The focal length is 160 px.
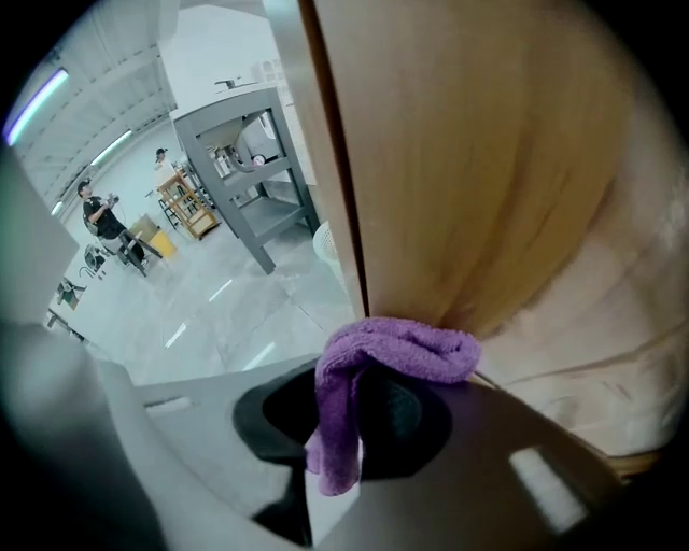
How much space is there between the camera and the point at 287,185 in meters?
0.873

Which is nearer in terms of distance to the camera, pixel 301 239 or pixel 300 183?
pixel 300 183

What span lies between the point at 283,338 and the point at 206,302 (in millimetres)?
626

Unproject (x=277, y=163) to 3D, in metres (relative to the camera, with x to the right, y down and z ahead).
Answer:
(-0.294, -0.477, 0.591)

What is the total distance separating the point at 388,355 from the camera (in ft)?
0.214

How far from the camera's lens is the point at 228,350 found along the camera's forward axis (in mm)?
578

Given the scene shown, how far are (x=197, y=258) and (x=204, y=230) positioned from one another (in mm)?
459

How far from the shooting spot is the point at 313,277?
75.1 cm

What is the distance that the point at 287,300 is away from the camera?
69.1 centimetres

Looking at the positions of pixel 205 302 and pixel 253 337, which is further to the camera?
pixel 205 302

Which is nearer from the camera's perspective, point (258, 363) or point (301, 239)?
point (258, 363)

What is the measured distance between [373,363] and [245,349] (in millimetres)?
709

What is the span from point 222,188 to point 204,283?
2.482 feet

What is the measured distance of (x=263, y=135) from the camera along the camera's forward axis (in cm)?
148.8

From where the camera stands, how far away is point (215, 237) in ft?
4.298

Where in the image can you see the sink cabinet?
[484,163]

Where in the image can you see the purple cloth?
(397, 352)

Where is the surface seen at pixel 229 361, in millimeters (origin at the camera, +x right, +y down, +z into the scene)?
(-482, 366, 546)

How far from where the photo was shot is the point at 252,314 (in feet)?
2.223
